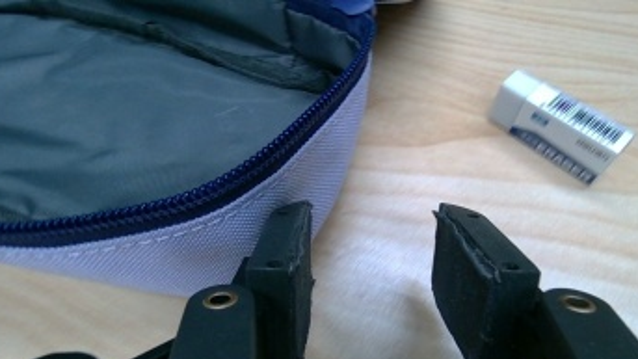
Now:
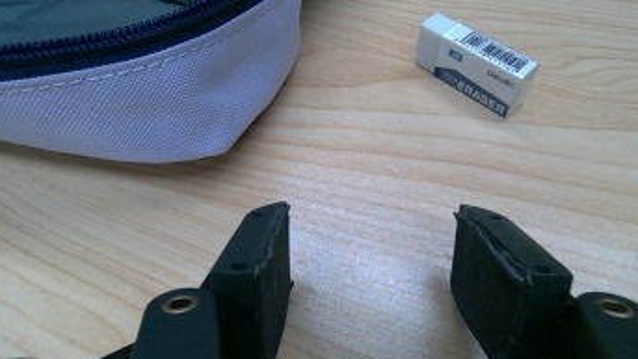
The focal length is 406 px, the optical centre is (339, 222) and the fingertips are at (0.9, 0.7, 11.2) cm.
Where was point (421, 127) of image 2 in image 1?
[502, 196]
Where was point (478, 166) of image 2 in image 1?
[566, 242]
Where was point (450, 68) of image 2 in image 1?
[531, 130]
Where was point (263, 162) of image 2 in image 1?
[337, 237]
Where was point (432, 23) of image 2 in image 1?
[514, 83]
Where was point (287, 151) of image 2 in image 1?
[360, 222]
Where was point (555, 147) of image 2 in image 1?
out of view
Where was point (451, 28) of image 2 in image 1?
[535, 91]
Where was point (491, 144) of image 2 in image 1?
[578, 216]
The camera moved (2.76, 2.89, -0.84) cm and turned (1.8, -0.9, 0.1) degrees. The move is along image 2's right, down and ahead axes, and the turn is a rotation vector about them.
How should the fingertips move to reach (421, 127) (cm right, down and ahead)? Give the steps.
Match in image 1: (502, 196)
Lens distortion: small
Corrected for the turn = (502, 196) rotated by (-1.8, 0.9, -0.1) degrees = (509, 208)
Parallax in x = 509 − 421 = 88 px
Pixels from centre = 509 − 339 = 170 px
Depth = (focal length × move right − pixels from centre × move ahead) / parallax = (406 × 2.76 − 170 × (-0.84)) / 88 = (1120.56 − (-142.8)) / 88 = 1263.36 / 88 = 14.4 cm
Right of the camera = (x − centre x) × depth / focal length = (421 − 339) × 14.4 / 406 = 2.9 cm
Down from the camera = (y − centre y) × depth / focal length = (127 − 222) × 14.4 / 406 = -3.4 cm
Offset = (right, down, depth) − fingertips = (2.9, -3.4, 14.4) − (0.9, 0.7, 11.2) = (2.0, -4.1, 3.2) cm
Between the fingers? no
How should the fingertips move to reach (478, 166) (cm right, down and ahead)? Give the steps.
Match in image 1: (566, 242)
Lens distortion: small
Corrected for the turn = (566, 242) rotated by (-1.8, 0.9, -0.1) degrees = (575, 255)
Parallax in x = 575 − 478 = 97 px
Pixels from centre = 575 − 339 = 236 px
Depth = (focal length × move right − pixels from centre × move ahead) / parallax = (406 × 2.76 − 236 × (-0.84)) / 97 = (1120.56 − (-198.24)) / 97 = 1318.8 / 97 = 13.6 cm
Right of the camera = (x − centre x) × depth / focal length = (478 − 339) × 13.6 / 406 = 4.7 cm
Down from the camera = (y − centre y) × depth / focal length = (166 − 222) × 13.6 / 406 = -1.9 cm
Offset = (right, down, depth) − fingertips = (4.7, -1.9, 13.6) − (0.9, 0.7, 11.2) = (3.8, -2.6, 2.4) cm
Between the fingers? no
